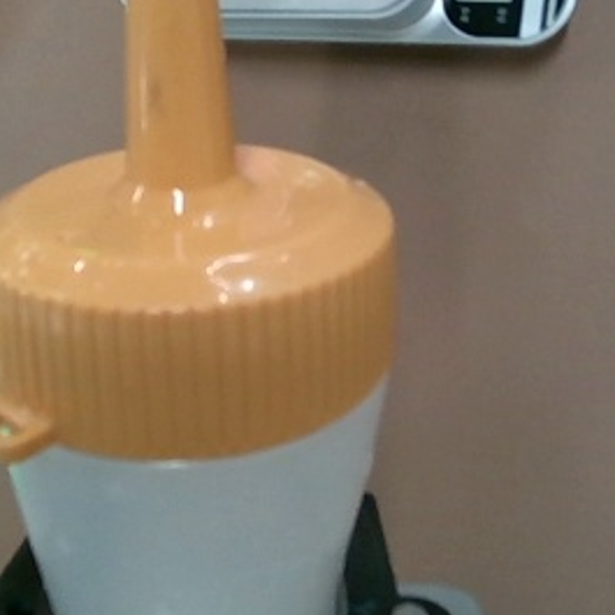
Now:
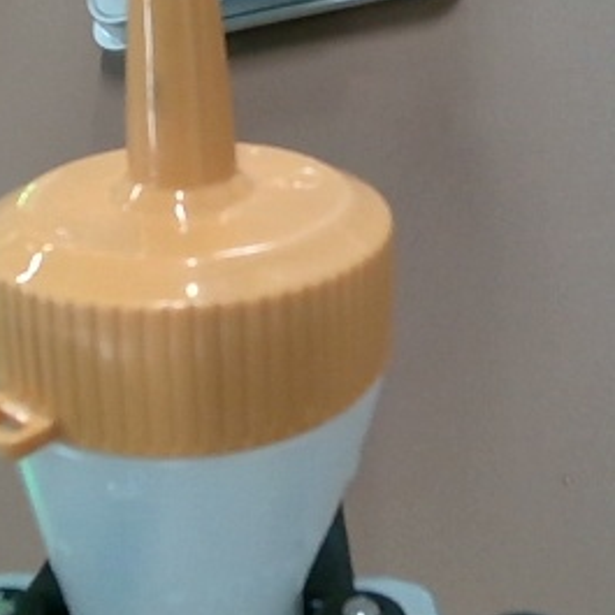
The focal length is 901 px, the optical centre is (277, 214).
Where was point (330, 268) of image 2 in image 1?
moved
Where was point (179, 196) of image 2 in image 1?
moved
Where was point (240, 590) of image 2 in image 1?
moved
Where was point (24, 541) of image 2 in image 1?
hidden
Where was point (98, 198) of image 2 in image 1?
moved
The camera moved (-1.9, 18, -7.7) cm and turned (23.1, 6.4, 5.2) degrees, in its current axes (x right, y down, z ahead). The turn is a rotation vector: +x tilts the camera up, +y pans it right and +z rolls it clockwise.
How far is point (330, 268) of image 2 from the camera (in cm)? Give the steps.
In image 1: it moved, so can't triangulate
Estimated depth ~ 9.2 cm
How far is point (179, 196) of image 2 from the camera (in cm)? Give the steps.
In image 1: it moved, so can't triangulate
Estimated depth ~ 10.1 cm
